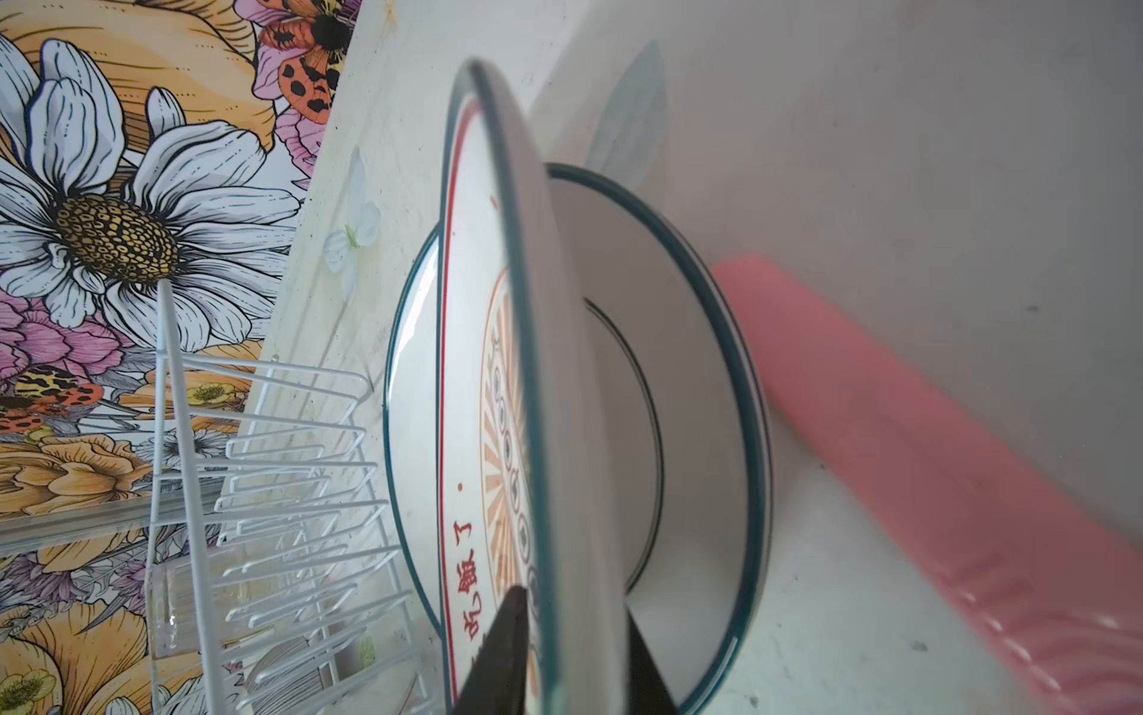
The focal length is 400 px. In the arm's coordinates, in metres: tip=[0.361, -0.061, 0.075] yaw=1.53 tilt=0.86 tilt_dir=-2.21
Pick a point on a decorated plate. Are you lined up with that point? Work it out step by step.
Decorated plate: pixel (489, 403)
Spot straight below the gripper: (653, 546)
Gap right in the image ≈ -0.058 m
Gap up in the image ≈ 0.040 m
Image right, in the arm's axes = (cos(yaw), sin(yaw)) = (cos(1.53), sin(1.53)) = (0.041, 0.999)
Image up, in the arm's axes = (-sin(yaw), cos(yaw)) = (-0.999, 0.041)
Move = gap right · image right + gap up · image up = -0.058 · (0.041, 0.999) + 0.040 · (-0.999, 0.041) = (-0.042, -0.056) m
Goal = tip + move = (0.361, -0.061) + (-0.042, -0.056) = (0.319, -0.117) m
Length of the move = √((-0.042)² + (-0.056)²) = 0.070 m
Lined up (within 0.02 m)? 0.070 ≥ 0.02, so no
